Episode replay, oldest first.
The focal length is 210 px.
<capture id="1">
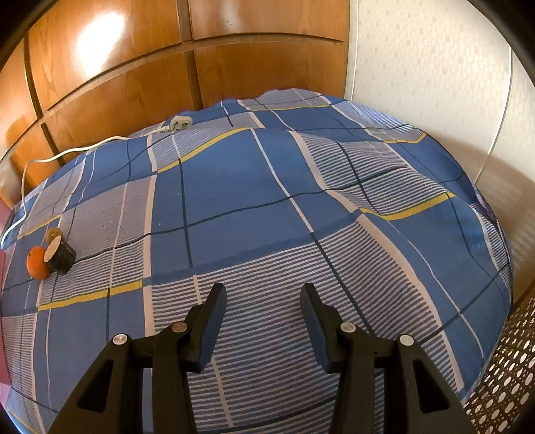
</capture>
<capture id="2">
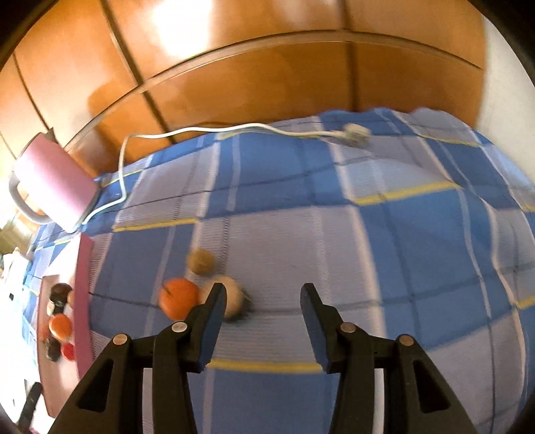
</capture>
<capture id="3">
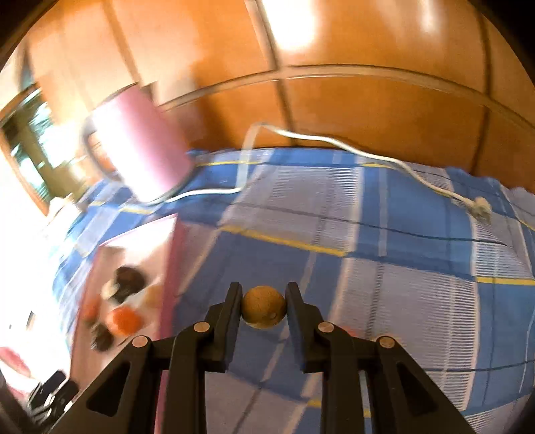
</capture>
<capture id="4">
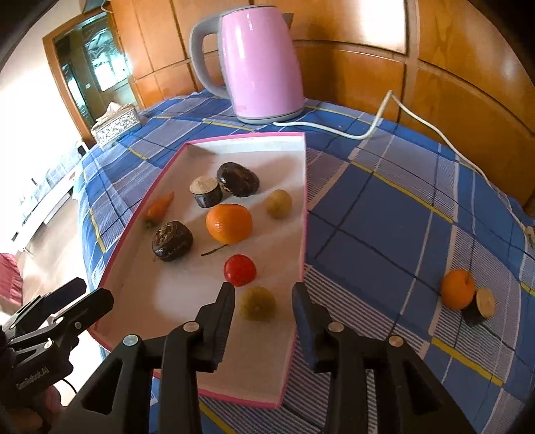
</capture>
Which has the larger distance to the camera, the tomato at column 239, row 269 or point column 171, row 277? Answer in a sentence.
Point column 171, row 277 is further.
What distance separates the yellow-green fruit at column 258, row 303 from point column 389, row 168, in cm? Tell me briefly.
Roughly 24.7 centimetres in a straight line.
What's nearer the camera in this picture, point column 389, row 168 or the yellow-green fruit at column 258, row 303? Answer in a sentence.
The yellow-green fruit at column 258, row 303 sits closer.
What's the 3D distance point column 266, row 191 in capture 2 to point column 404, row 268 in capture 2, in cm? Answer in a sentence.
I'd say 16.9 centimetres.
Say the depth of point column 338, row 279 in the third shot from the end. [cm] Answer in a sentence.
I'd estimate 16.1 centimetres.
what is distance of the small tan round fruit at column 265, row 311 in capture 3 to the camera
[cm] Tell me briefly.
10.2 centimetres or so.
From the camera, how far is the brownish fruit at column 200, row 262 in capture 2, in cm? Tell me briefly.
Roughly 17.8 centimetres.
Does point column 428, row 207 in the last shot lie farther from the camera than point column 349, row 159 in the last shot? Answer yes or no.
no
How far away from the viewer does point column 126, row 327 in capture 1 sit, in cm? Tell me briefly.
10.9 centimetres, roughly.
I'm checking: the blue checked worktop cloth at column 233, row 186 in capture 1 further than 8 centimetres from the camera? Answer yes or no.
yes
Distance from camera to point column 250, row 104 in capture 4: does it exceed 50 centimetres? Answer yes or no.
no
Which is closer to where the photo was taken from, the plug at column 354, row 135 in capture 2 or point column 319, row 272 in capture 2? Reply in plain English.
Point column 319, row 272 in capture 2, by the look of it.
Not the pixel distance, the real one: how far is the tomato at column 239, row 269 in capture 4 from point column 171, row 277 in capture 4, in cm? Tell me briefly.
Close to 7.7 centimetres.
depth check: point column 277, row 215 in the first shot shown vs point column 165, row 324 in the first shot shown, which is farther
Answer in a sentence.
That would be point column 277, row 215 in the first shot shown.
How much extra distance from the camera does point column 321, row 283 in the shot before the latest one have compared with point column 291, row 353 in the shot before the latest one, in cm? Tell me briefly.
Roughly 3.9 centimetres.
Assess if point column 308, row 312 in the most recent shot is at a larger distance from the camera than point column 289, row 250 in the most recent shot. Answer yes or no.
no
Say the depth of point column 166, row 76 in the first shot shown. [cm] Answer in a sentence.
It's about 29.3 centimetres away.
